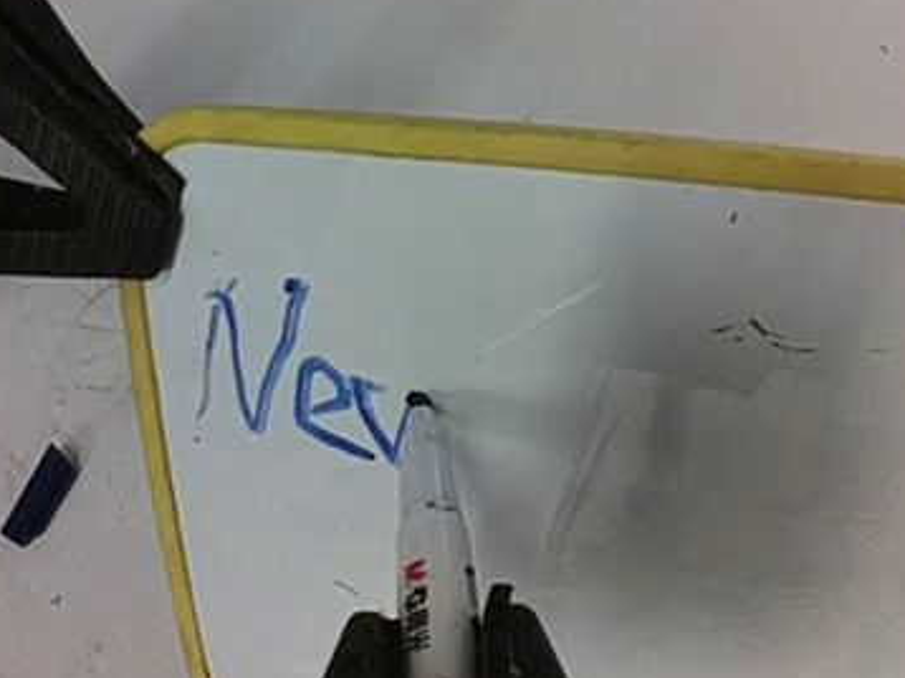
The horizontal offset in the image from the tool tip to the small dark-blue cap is 0.155 meters left.
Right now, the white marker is 0.014 meters from the gripper tips.
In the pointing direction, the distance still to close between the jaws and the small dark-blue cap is 0.163 meters.
